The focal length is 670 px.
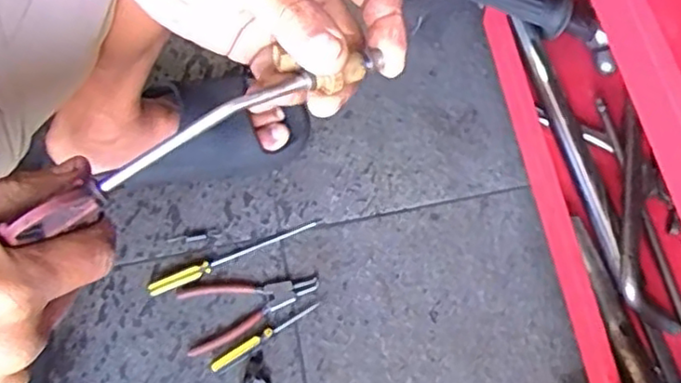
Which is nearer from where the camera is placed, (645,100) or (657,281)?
(645,100)

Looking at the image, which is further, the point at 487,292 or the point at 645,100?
the point at 487,292

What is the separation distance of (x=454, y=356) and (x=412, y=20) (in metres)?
0.39

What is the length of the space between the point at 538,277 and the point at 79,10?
48.1 centimetres

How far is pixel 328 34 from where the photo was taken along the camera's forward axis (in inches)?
11.56

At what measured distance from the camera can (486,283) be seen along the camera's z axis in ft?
2.21

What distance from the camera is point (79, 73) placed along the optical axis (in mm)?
520

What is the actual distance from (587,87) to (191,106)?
0.40 metres

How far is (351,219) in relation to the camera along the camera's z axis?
0.71m

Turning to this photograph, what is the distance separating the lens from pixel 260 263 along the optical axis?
0.69 m

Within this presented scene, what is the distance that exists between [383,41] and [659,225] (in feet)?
1.40

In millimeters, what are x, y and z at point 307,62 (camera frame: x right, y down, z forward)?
(-15, -57, 298)

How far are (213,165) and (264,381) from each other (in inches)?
9.01

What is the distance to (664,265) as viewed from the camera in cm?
60.9

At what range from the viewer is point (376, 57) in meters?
0.32

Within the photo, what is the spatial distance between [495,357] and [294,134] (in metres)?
0.31

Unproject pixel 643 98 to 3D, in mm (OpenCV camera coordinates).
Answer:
(183, -57, 408)

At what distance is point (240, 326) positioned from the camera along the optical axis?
2.178ft

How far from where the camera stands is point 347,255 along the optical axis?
693 mm

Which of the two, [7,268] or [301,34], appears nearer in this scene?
[7,268]

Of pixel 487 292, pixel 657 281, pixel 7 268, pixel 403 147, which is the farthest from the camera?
pixel 403 147

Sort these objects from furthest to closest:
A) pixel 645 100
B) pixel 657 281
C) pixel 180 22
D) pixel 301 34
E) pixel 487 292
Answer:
pixel 487 292 → pixel 657 281 → pixel 645 100 → pixel 180 22 → pixel 301 34

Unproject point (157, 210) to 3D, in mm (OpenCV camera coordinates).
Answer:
(-195, 20, 719)
